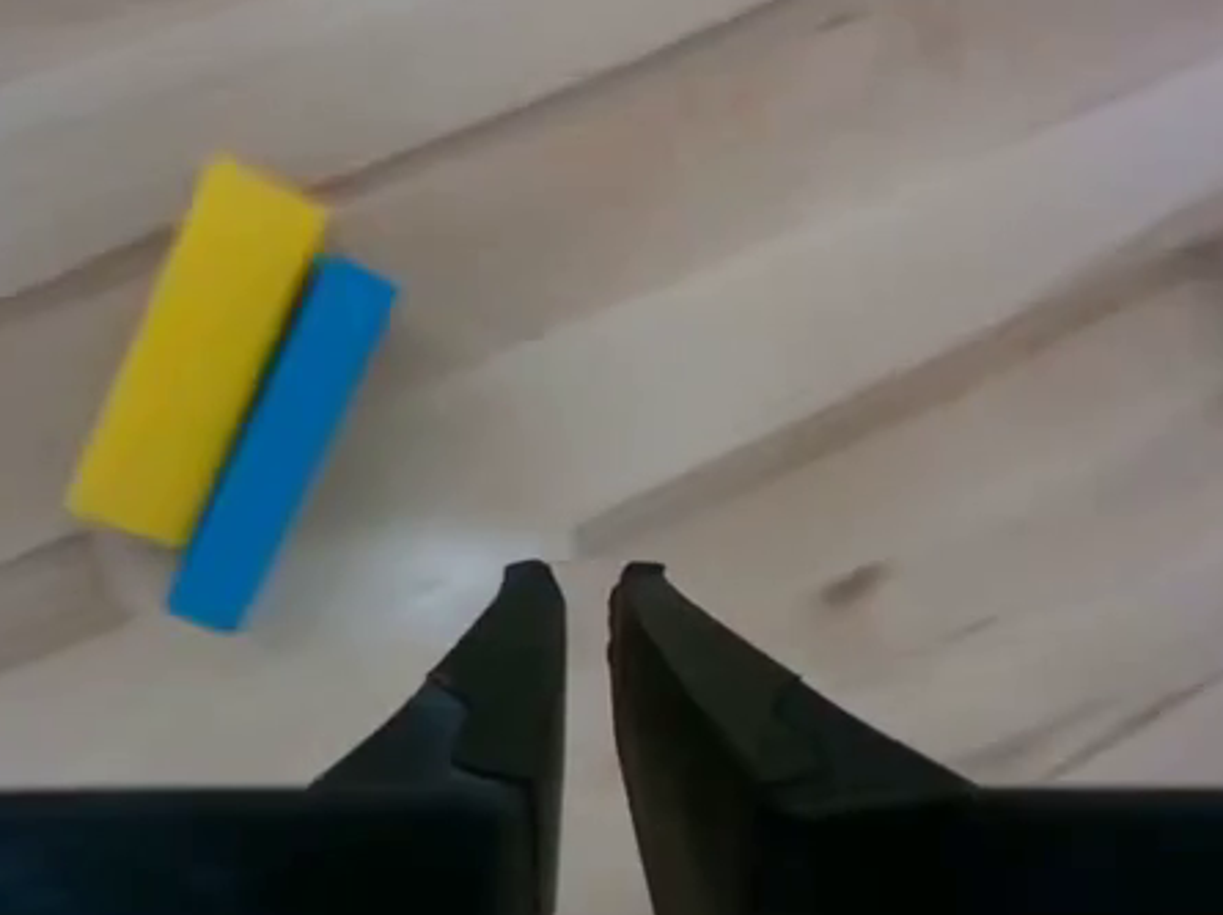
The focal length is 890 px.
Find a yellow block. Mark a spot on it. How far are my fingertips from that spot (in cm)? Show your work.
Where the fingertips would meet: pixel (590, 603), depth: about 11.0 cm
Yellow block: pixel (229, 287), depth: about 17.3 cm
Forward = object depth - fingertip depth = 17.3 - 11.0 = 6.3 cm
Right of the fingertips: about -6.4 cm
Down from the fingertips: about -5.0 cm
Distance = sqrt(forward^2 + right^2 + down^2) = sqrt(6.3^2 + (-6.4)^2 + (-5.0)^2) = 10.3 cm
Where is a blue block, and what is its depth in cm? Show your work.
Location: (339, 320)
Edges: (201, 623), (362, 270)
Size in the image = sqrt((362 - 201)^2 + (623 - 270)^2) = 388 px
Real size: about 7.5 cm
Depth = focal length * real size / size in the image = 890 * 7.5 / 388 = 17.2 cm
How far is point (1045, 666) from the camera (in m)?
0.254
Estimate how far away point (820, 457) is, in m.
0.228
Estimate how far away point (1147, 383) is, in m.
0.253
